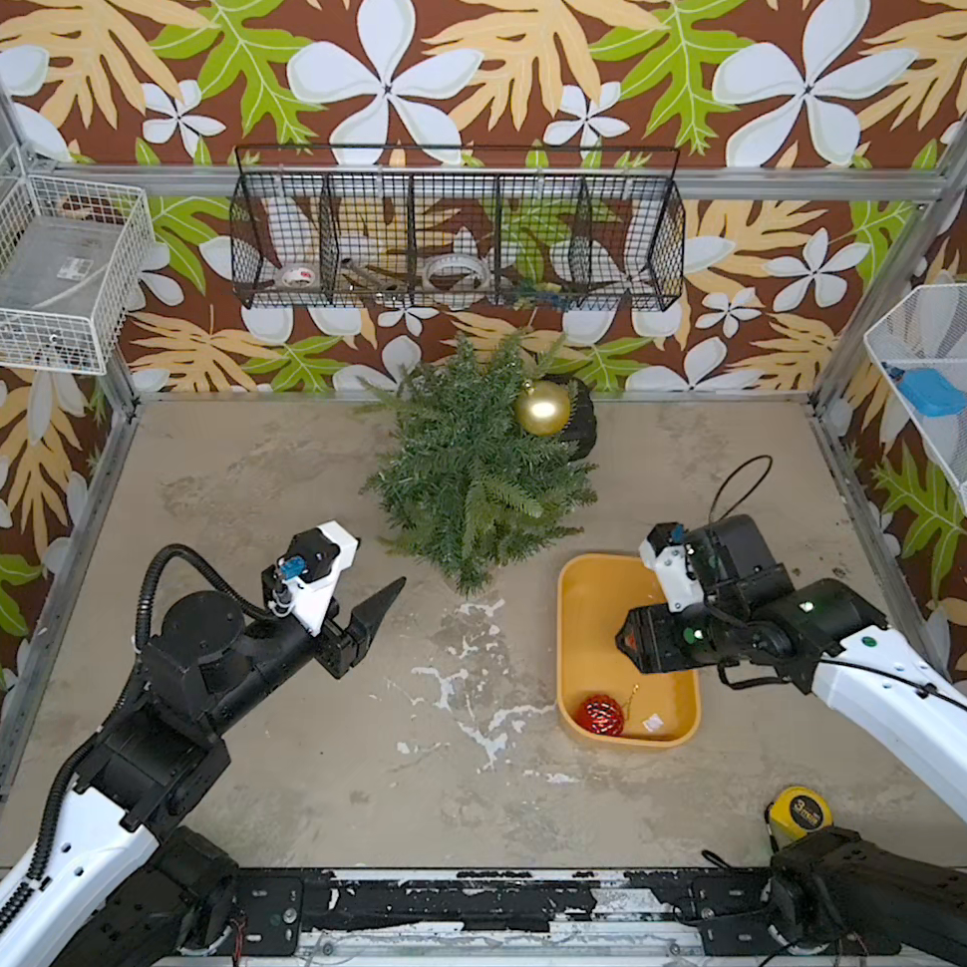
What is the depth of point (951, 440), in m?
0.95
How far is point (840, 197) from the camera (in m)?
0.99
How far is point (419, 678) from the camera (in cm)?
92.2
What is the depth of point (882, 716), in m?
0.51
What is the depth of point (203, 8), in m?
0.81
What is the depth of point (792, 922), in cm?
66.6
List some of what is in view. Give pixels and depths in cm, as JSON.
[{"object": "white wire basket", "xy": [42, 271], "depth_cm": 87.0}, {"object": "yellow tape measure", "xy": [794, 810], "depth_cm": 80.2}, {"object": "black mounting rail", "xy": [707, 908], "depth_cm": 75.7}, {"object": "black wire basket", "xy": [551, 228], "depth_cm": 99.1}, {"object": "blue object in basket", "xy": [927, 388], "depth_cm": 87.7}]
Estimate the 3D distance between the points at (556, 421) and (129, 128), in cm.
64.7
